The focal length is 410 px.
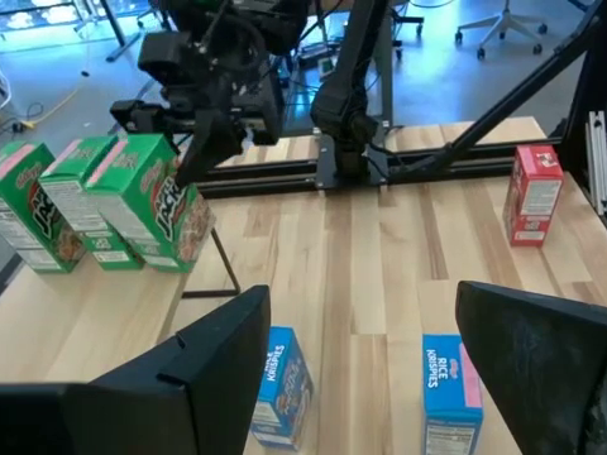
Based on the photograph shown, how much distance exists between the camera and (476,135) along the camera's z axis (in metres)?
0.64

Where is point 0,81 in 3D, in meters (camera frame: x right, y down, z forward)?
(-2.736, -1.321, 3.817)

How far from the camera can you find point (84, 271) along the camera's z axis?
44.5cm

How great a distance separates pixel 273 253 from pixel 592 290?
0.43 metres

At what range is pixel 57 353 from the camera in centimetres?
37.0

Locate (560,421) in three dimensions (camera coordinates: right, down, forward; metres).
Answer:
(0.041, 0.031, 0.063)

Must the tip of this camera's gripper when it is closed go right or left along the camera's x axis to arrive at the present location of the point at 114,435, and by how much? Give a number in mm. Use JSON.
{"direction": "left", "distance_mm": 36}

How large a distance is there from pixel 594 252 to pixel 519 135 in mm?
295

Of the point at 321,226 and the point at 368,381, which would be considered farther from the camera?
the point at 321,226

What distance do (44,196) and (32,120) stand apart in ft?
11.74

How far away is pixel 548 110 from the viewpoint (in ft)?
7.29

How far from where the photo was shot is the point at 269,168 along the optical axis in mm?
776

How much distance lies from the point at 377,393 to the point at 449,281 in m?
0.18

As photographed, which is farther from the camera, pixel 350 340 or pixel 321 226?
pixel 321 226

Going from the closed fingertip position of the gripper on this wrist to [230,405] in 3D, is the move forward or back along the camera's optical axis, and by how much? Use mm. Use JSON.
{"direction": "back", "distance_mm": 32}

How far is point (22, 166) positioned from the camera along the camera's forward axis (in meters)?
0.39

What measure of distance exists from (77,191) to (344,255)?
360mm

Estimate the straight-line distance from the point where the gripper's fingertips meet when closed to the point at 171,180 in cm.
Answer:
32.4

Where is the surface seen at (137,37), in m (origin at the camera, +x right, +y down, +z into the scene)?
(-1.793, -2.057, 4.504)

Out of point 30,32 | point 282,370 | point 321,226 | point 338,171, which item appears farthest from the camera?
point 30,32

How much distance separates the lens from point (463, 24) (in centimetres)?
341.0

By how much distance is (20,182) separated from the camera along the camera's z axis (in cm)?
39.0

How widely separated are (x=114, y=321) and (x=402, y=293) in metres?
0.34

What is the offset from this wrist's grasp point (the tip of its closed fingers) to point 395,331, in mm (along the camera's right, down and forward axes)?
(97, 108, 387)

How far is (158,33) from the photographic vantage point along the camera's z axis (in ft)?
1.29

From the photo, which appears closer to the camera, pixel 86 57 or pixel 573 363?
pixel 573 363

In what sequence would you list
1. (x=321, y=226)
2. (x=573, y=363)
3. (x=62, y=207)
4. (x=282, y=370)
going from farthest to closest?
(x=321, y=226), (x=62, y=207), (x=282, y=370), (x=573, y=363)
